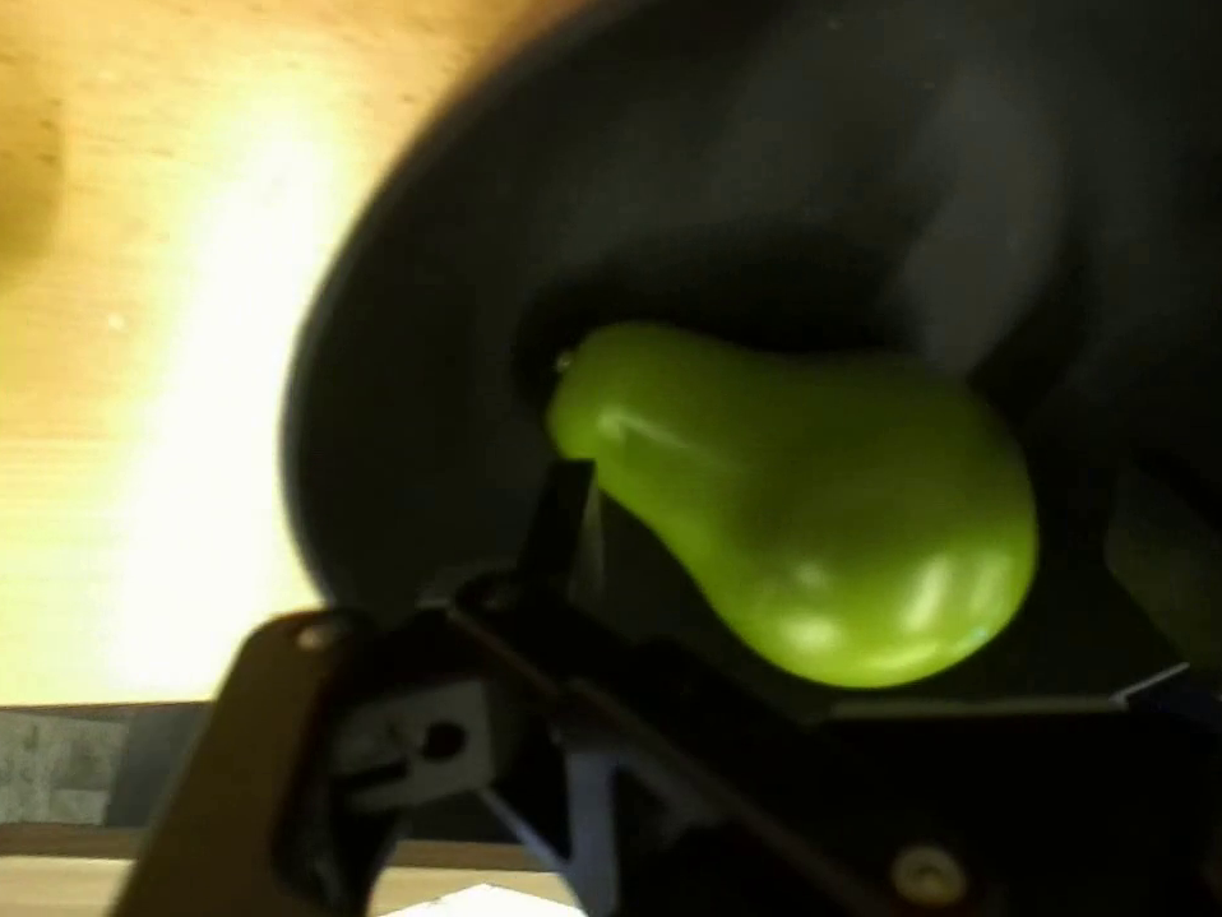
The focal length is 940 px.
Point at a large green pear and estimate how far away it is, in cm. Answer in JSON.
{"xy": [819, 472], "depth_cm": 15.2}
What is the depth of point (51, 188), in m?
0.153
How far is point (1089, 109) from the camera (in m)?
0.156
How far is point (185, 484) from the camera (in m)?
0.208
